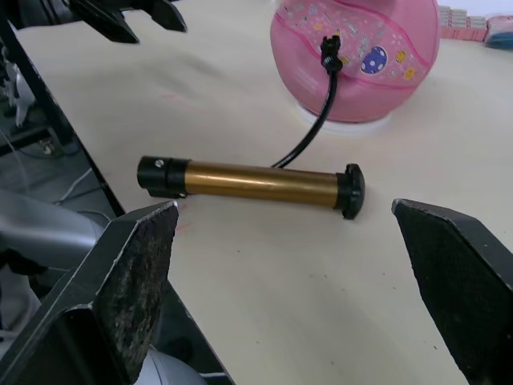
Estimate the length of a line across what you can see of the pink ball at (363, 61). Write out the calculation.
True span ≈ 15.9 cm
Opposite edges: (276, 61), (434, 61)
Span in the image = 434 − 276 = 158 px
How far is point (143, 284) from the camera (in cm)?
7.2
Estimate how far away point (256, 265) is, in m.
0.239
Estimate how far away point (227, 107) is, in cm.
41.4
